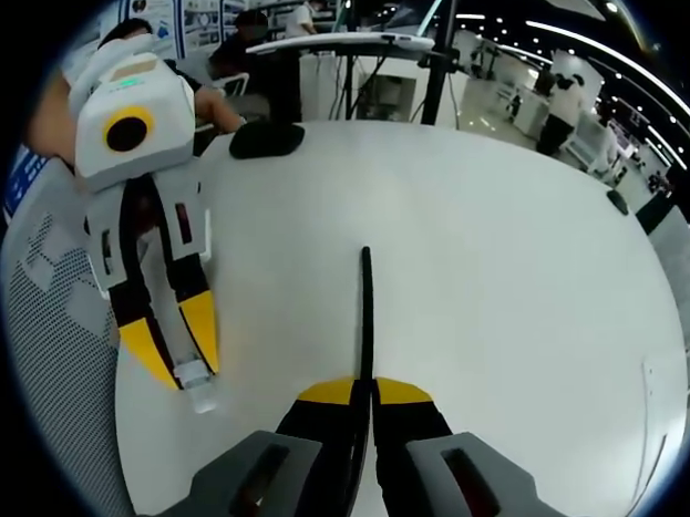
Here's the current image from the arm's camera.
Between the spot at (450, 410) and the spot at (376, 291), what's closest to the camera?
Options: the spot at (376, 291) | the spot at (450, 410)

the spot at (450, 410)

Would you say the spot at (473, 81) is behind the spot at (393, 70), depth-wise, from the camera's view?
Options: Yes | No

Yes

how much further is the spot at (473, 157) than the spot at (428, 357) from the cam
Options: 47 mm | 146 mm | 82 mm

146 mm

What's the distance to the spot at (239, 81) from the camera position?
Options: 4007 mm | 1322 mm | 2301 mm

1322 mm

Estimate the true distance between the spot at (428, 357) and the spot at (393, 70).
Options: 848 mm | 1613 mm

1613 mm

